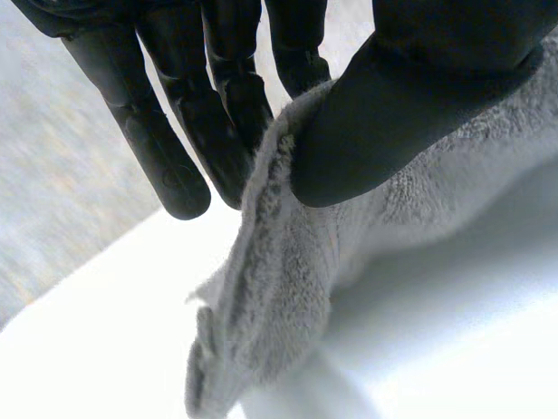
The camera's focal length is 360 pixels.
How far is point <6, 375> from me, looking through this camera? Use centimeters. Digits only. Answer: 46.4
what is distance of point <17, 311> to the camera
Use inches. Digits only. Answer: 24.4
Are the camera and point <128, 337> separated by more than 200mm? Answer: Yep
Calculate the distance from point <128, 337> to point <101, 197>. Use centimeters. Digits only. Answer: 33.4
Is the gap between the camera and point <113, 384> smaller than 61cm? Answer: Yep
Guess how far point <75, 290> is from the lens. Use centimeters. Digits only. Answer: 57.9
